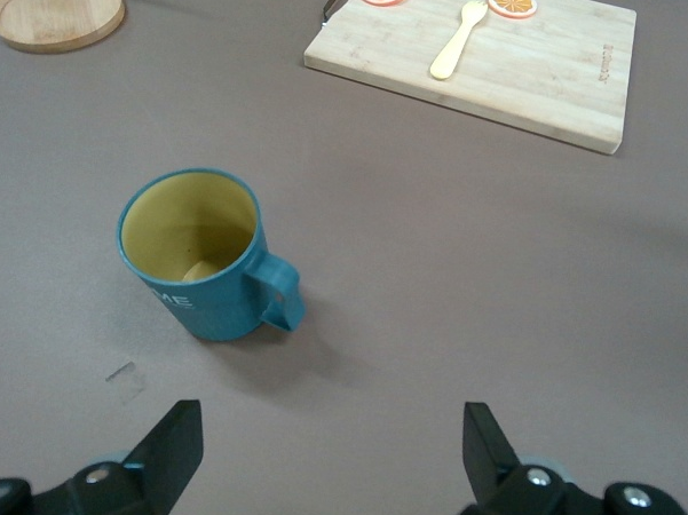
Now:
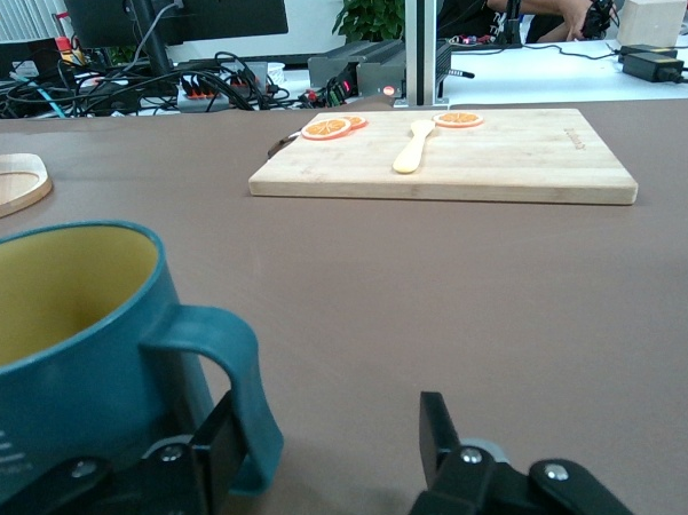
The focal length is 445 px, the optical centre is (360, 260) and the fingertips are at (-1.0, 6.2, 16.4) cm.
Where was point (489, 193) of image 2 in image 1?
[501, 117]
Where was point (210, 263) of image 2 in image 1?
[269, 142]
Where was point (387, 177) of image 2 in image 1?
[422, 80]
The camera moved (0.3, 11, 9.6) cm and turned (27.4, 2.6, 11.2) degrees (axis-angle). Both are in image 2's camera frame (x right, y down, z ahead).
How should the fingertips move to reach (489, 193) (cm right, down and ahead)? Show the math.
In image 1: (501, 117)
Lens distortion: small
Without the rotation = (501, 117) rotated by (-27.4, -2.6, -11.2) degrees = (465, 313)
Disparity in y = 313 − 193 = 120 px
Pixels from centre = 313 − 260 = 53 px
Depth = (focal length × move down − pixels from centre × move ahead) / disparity = (445 × 11 − 53 × 9.6) / 120 = (4895 − 508.8) / 120 = 4386.2 / 120 = 36.6 cm
Right of the camera = (x − centre x) × depth / focal length = (489 − 360) × 36.6 / 445 = 10.6 cm
Down from the camera = (y − centre y) × depth / focal length = (193 − 260) × 36.6 / 445 = -5.5 cm
From the fingertips = (right, down, depth) − fingertips = (10.6, -5.5, 36.6) − (-1.0, 6.2, 16.4) = (11.6, -11.7, 20.2) cm
Between the fingers? no
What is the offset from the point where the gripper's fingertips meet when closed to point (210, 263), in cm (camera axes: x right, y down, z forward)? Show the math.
In image 1: (269, 142)
Lens distortion: small
Without the rotation = (269, 142) rotated by (-27.4, -2.6, -11.2) degrees = (247, 380)
Disparity in y = 380 − 263 = 117 px
Pixels from centre = 380 − 260 = 120 px
Depth = (focal length × move down − pixels from centre × move ahead) / disparity = (445 × 11 − 120 × 9.6) / 117 = (4895 − 1152) / 117 = 3743 / 117 = 32.0 cm
Right of the camera = (x − centre x) × depth / focal length = (210 − 360) × 32.0 / 445 = -10.8 cm
Down from the camera = (y − centre y) × depth / focal length = (263 − 260) × 32.0 / 445 = 0.2 cm
From the fingertips = (right, down, depth) − fingertips = (-10.8, 0.2, 32.0) − (-1.0, 6.2, 16.4) = (-9.8, -6.0, 15.6) cm
Between the fingers? no
